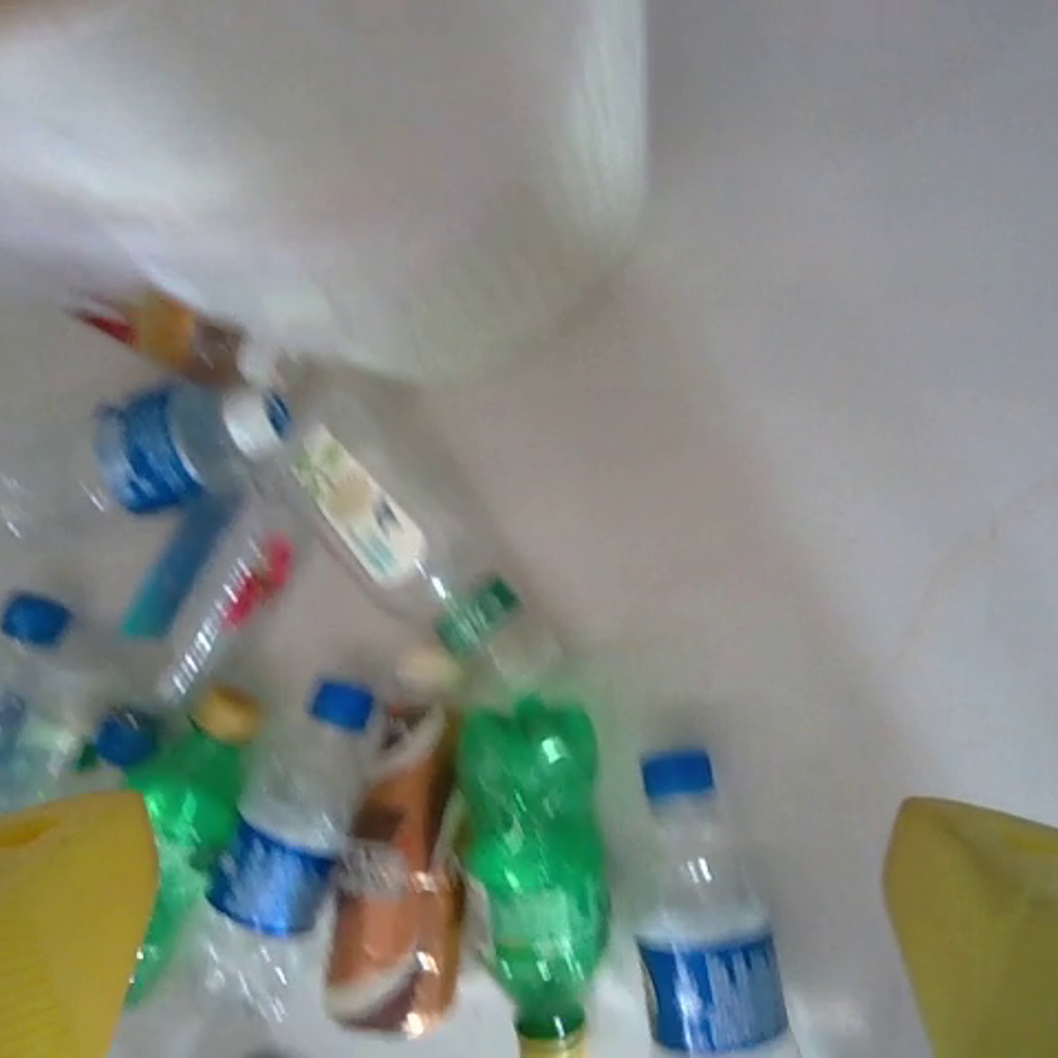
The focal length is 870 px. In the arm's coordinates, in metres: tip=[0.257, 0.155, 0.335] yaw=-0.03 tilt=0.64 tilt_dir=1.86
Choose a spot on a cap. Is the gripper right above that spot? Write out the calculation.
Cap: pixel (673, 772)
Where the gripper would land: (676, 696)
Gap right in the image ≈ 0.000 m
Gap up in the image ≈ -0.030 m
Image right, in the arm's axes = (cos(yaw), sin(yaw)) = (cos(-0.03), sin(-0.03)) = (1.000, -0.030)
Image up, in the arm's axes = (-sin(yaw), cos(yaw)) = (0.030, 1.000)
Move = gap right · image right + gap up · image up = 0.000 · (1.000, -0.030) + (-0.030) · (0.030, 1.000) = (-0.001, -0.030) m
Goal = tip + move = (0.257, 0.155) + (-0.001, -0.030) = (0.256, 0.125) m
Distance to move = √((-0.001)² + (-0.030)²) = 0.030 m
Lined up (within 0.02 m)? 0.030 ≥ 0.02, so no
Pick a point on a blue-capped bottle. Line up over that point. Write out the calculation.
Blue-capped bottle: pixel (702, 926)
Where the gripper would land: (676, 696)
Gap right in the image ≈ 0.011 m
Gap up in the image ≈ -0.089 m
Image right, in the arm's axes = (cos(yaw), sin(yaw)) = (cos(-0.03), sin(-0.03)) = (1.000, -0.030)
Image up, in the arm's axes = (-sin(yaw), cos(yaw)) = (0.030, 1.000)
Move = gap right · image right + gap up · image up = 0.011 · (1.000, -0.030) + (-0.089) · (0.030, 1.000) = (0.008, -0.089) m
Goal = tip + move = (0.257, 0.155) + (0.008, -0.089) = (0.265, 0.066) m
Distance to move = √(0.008² + (-0.089)²) = 0.089 m
Lined up before moving (within 0.02 m)? 0.089 ≥ 0.02, so no
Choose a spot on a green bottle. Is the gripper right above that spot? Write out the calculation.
Green bottle: pixel (188, 783)
Where the gripper would land: (676, 696)
Gap right in the image ≈ -0.227 m
Gap up in the image ≈ -0.044 m
Image right, in the arm's axes = (cos(yaw), sin(yaw)) = (cos(-0.03), sin(-0.03)) = (1.000, -0.030)
Image up, in the arm's axes = (-sin(yaw), cos(yaw)) = (0.030, 1.000)
Move = gap right · image right + gap up · image up = -0.227 · (1.000, -0.030) + (-0.044) · (0.030, 1.000) = (-0.228, -0.037) m
Goal = tip + move = (0.257, 0.155) + (-0.228, -0.037) = (0.029, 0.118) m
Distance to move = √((-0.228)² + (-0.037)²) = 0.231 m
Lined up (within 0.02 m)? 0.231 ≥ 0.02, so no
